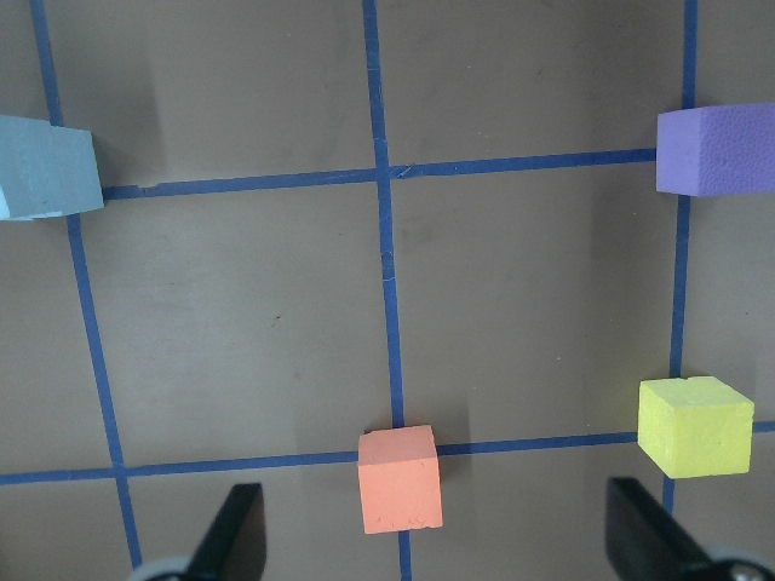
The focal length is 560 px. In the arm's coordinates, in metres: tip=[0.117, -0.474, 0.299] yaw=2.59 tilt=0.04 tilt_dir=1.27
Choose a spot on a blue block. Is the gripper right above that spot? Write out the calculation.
Blue block: pixel (42, 170)
Going straight down, the gripper lands at: (401, 304)
Gap right in the picture ≈ -0.234 m
Gap up in the picture ≈ 0.108 m
Picture right, in the arm's axes = (cos(yaw), sin(yaw)) = (cos(2.59), sin(2.59)) = (-0.852, 0.524)
Picture up, in the arm's axes = (-sin(yaw), cos(yaw)) = (-0.524, -0.852)
Move = gap right × picture right + gap up × picture up = -0.234 × (-0.852, 0.524) + 0.108 × (-0.524, -0.852) = (0.143, -0.215) m
Target = tip + move = (0.117, -0.474) + (0.143, -0.215) = (0.260, -0.689) m
Length of the move = √(0.143² + (-0.215)²) = 0.258 m
Lined up (within 0.02 m)? 0.258 ≥ 0.02, so no
